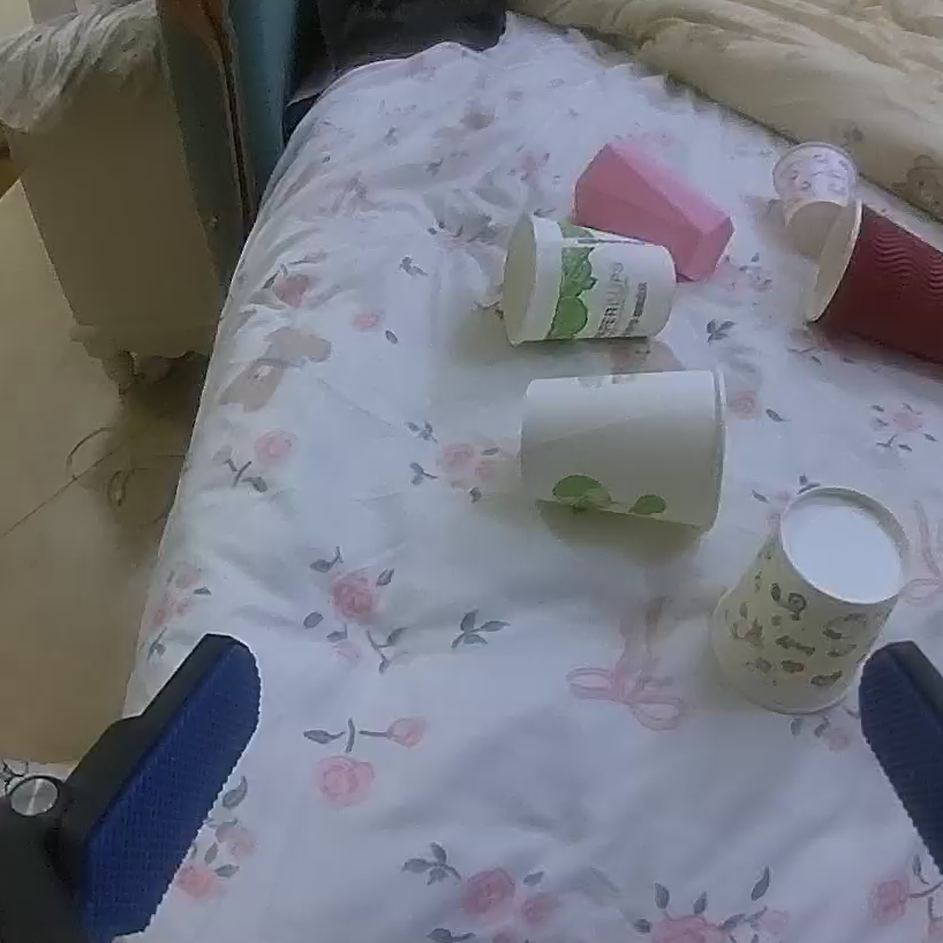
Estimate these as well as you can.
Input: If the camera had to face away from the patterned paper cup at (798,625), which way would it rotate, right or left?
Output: left
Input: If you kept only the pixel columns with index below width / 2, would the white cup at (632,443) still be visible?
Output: no
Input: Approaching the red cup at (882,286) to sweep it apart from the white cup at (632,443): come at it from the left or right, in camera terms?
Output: left
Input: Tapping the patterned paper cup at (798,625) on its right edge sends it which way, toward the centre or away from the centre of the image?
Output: toward the centre
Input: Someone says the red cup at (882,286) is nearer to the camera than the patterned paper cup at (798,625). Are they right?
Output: no
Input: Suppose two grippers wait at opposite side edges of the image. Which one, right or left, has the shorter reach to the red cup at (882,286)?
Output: right
